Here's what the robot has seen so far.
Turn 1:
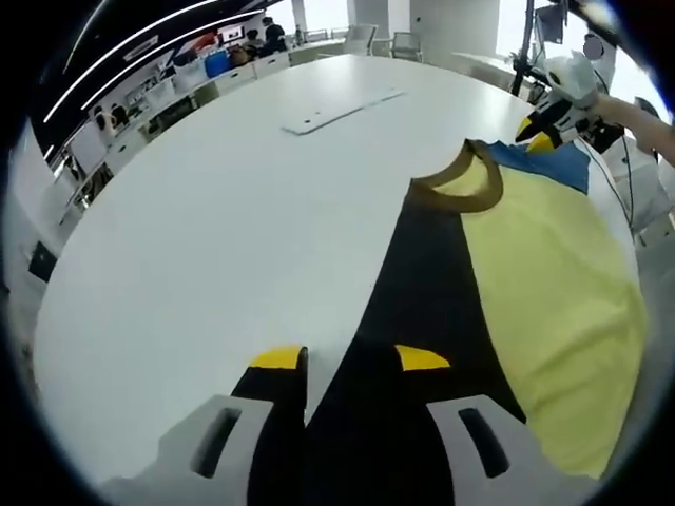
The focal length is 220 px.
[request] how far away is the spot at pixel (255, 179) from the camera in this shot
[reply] Roughly 8.8 inches.
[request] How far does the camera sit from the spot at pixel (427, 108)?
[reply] Maybe 12.3 inches.
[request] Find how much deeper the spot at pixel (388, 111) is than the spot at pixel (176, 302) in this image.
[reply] It's 6.0 inches deeper.
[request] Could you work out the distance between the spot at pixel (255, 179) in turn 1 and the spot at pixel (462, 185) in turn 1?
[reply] My estimate is 8.6 inches.
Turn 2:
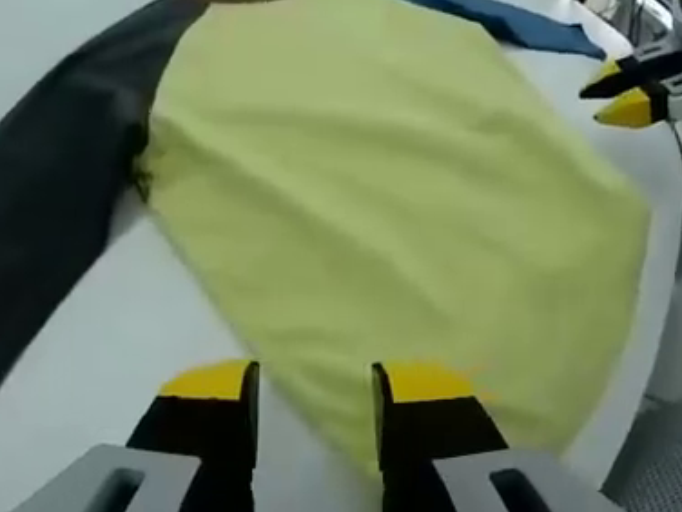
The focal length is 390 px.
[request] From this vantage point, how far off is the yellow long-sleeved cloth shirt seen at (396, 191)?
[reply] Approximately 7.5 inches.
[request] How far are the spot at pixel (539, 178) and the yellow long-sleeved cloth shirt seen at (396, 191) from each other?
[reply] Best guess: 4.0 inches.
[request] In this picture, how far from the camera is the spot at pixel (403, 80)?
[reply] Somewhere near 9.7 inches.
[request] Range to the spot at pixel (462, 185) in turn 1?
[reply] It's 7.6 inches away.
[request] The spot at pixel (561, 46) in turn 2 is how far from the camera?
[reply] The spot at pixel (561, 46) in turn 2 sits about 14.6 inches away.
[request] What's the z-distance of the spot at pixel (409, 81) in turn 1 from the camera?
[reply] Around 16.5 inches.
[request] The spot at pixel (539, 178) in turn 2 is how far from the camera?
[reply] Looks like 8.5 inches.
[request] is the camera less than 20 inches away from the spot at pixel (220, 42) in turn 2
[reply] yes
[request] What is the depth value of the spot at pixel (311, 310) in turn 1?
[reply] The depth is 5.6 inches.
